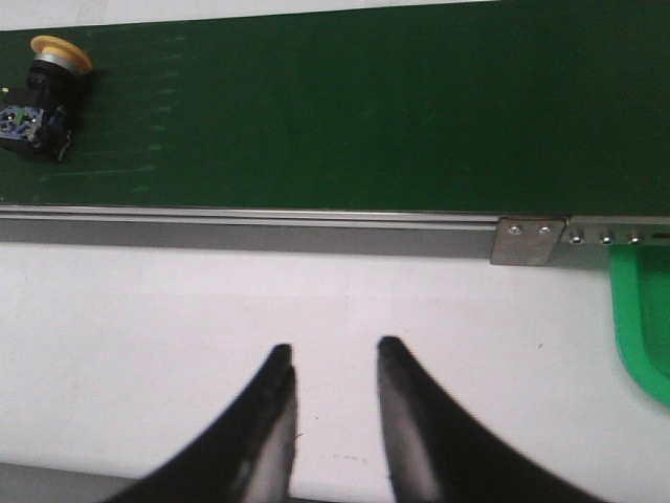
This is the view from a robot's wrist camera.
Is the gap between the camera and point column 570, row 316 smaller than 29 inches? Yes.
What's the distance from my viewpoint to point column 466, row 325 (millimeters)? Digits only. 326
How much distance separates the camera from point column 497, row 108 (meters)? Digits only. 0.301
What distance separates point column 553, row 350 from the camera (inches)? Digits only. 12.3
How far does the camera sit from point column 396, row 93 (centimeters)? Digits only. 31.8
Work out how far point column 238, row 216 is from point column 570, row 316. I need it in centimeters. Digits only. 21.2
